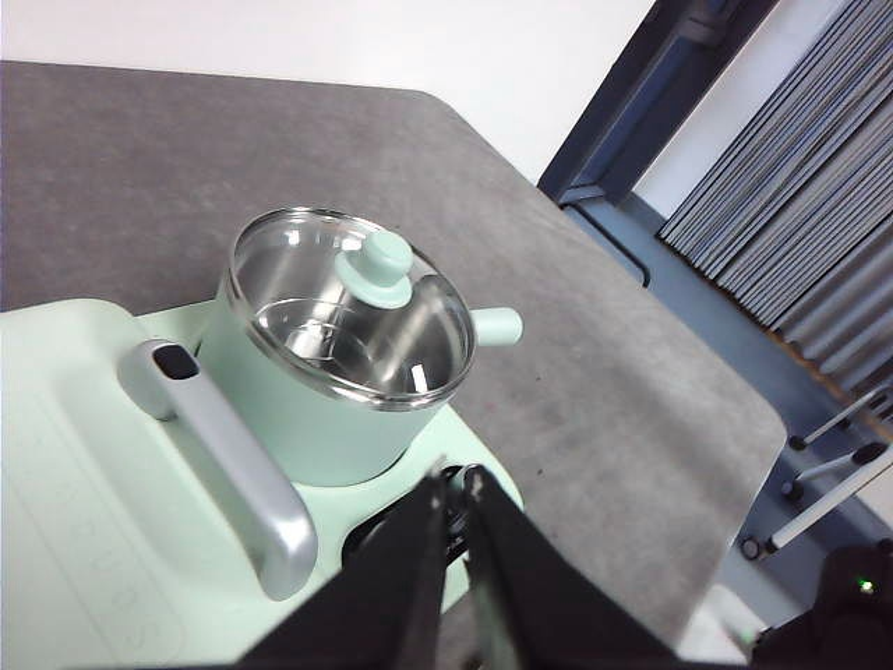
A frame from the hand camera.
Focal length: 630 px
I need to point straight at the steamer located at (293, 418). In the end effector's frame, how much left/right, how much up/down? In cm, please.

9.0cm to the left, then 9.1cm down

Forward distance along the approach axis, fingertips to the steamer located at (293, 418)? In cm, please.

20.2cm

